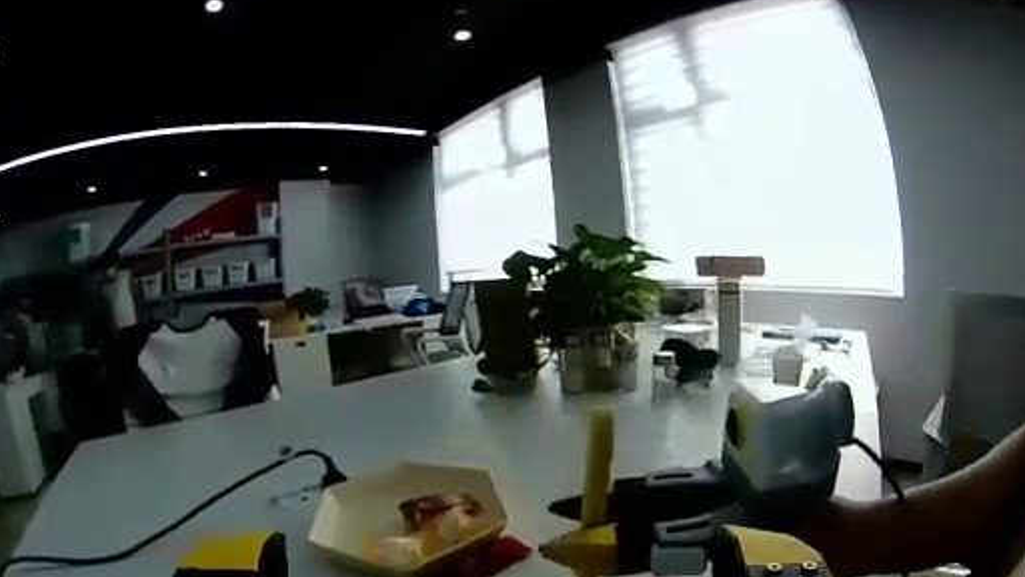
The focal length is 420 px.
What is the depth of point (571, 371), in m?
0.889
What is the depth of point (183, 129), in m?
2.250
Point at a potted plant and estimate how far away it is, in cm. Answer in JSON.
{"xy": [591, 293], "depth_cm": 88.3}
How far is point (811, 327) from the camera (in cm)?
114.7
